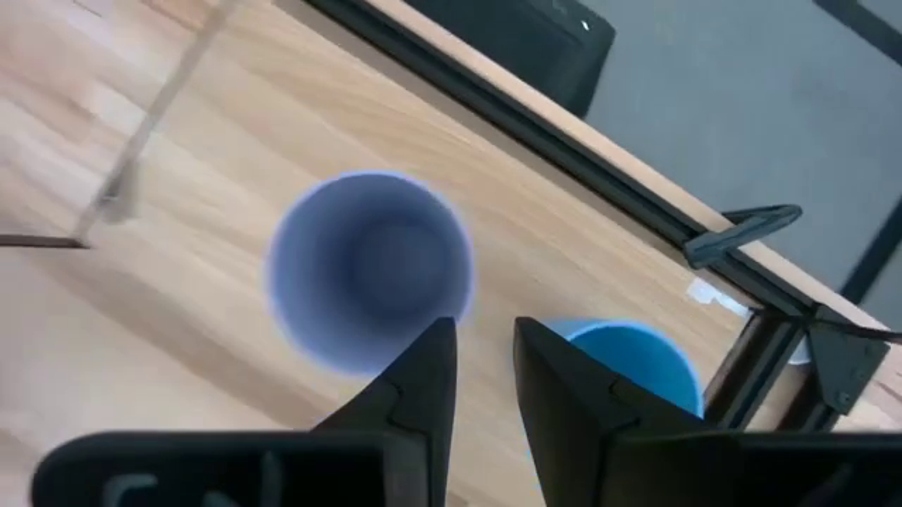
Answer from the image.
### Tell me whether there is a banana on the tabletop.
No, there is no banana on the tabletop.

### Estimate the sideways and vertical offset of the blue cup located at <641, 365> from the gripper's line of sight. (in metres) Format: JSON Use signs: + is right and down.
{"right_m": 0.084, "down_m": 0.071}

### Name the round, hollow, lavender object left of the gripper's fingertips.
A lavender cup.

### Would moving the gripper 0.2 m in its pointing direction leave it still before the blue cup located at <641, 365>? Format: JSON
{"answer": false}

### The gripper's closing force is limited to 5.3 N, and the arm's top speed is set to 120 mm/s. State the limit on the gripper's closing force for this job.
The gripper's closing force is limited to 5.3 N.

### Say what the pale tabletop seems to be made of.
The tabletop seems to be made of wood.

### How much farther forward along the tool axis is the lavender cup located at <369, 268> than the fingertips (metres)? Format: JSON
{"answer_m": 0.173}

